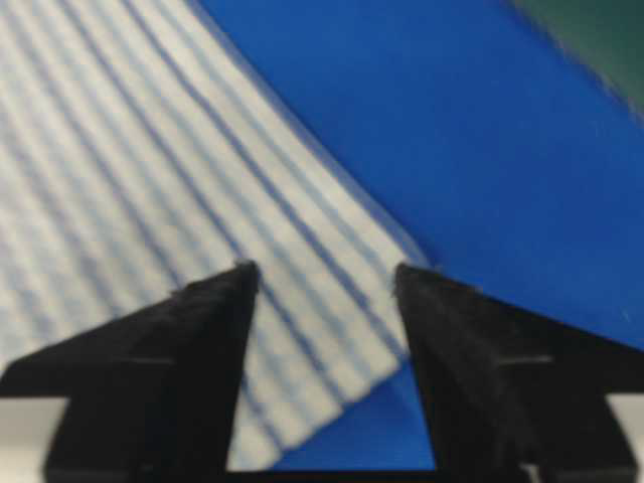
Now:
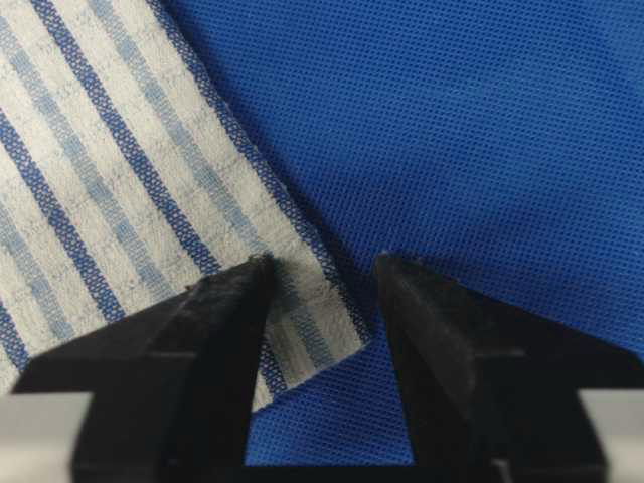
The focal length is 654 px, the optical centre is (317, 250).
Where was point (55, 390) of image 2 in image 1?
on the gripper
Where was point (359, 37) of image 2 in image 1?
hidden
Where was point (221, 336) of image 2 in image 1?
on the gripper
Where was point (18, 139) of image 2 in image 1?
out of view
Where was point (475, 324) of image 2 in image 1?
on the gripper
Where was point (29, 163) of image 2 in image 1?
out of view
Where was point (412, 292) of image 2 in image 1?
on the gripper
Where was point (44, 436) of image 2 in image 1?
on the gripper
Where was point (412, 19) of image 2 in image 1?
hidden
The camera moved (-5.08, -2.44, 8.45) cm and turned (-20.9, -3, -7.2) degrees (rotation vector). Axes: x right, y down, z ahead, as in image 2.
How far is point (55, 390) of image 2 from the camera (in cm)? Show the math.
Same point in image 1: it moves with the camera, so can't triangulate
Estimated depth ~ 7.9 cm
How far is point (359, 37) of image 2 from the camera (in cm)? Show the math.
Same point in image 1: hidden, so can't triangulate
Estimated depth ~ 17.2 cm
